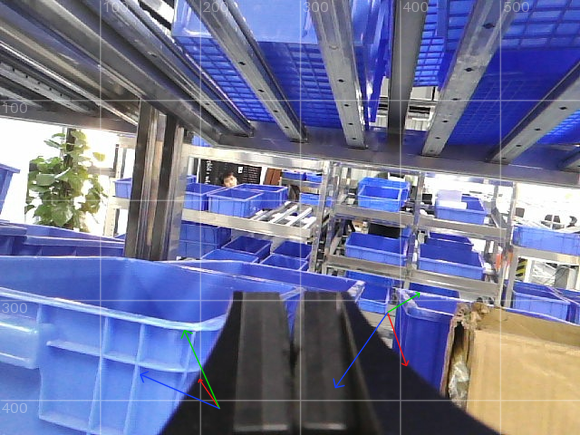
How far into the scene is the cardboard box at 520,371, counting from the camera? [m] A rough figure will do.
It's roughly 0.36 m from the lens.
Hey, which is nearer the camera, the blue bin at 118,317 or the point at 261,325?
The nearer one is the point at 261,325.
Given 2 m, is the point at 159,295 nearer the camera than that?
Yes
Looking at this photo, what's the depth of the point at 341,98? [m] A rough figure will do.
About 0.77 m from the camera.
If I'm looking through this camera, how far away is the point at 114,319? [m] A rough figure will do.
It's roughly 0.31 m from the lens.
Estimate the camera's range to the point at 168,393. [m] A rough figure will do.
Maybe 0.31 m.
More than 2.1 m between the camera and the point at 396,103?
No
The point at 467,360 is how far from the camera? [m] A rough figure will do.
Estimated at 0.38 m.
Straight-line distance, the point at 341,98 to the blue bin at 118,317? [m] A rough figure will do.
About 0.56 m.
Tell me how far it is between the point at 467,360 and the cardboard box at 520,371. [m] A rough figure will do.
Just about 0.04 m.
